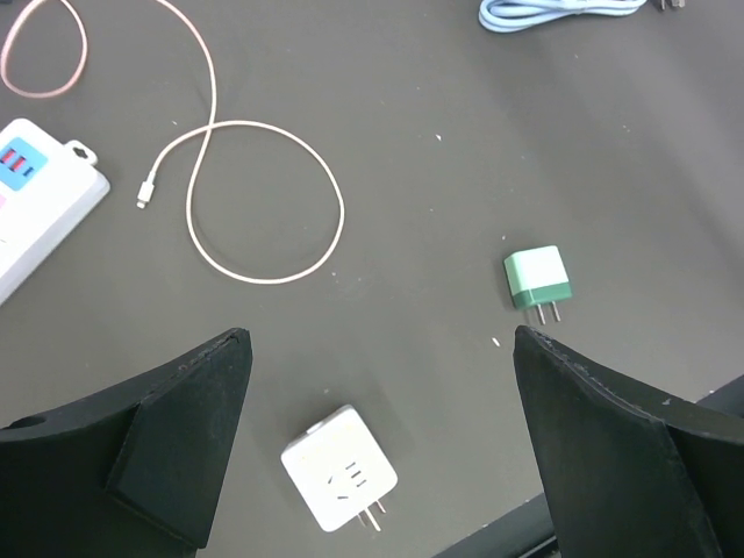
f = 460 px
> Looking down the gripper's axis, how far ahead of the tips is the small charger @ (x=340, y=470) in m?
Approx. 0.011 m.
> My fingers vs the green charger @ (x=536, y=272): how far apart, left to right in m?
Looks like 0.123 m right.
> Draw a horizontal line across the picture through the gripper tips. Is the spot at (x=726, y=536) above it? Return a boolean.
False.
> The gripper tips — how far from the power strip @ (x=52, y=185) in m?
The fingertips are 0.321 m from the power strip @ (x=52, y=185).
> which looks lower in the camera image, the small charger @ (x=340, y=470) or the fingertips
In the camera image, the small charger @ (x=340, y=470) appears lower than the fingertips.
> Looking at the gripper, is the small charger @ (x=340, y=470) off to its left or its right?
From what I can see, left.
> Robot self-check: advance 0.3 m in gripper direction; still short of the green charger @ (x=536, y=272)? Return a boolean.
False
